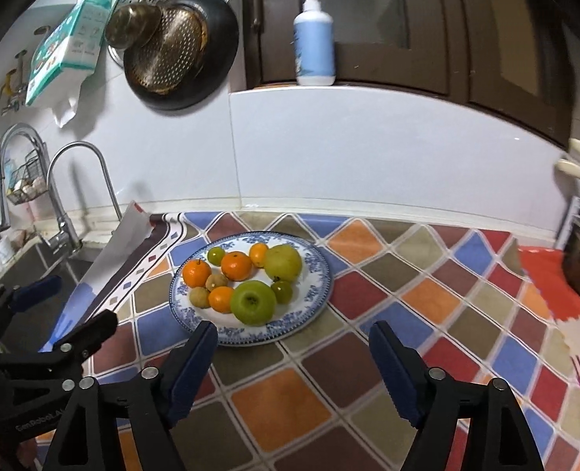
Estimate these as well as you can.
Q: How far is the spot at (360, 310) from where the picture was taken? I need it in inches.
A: 10.6 in.
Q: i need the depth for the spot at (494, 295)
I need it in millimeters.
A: Close to 259 mm.
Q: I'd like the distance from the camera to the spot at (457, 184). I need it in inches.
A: Roughly 13.2 in.
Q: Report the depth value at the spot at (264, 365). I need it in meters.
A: 0.213 m, roughly.
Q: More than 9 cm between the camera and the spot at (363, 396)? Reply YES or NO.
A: YES.
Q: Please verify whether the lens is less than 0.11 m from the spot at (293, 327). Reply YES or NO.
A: NO.
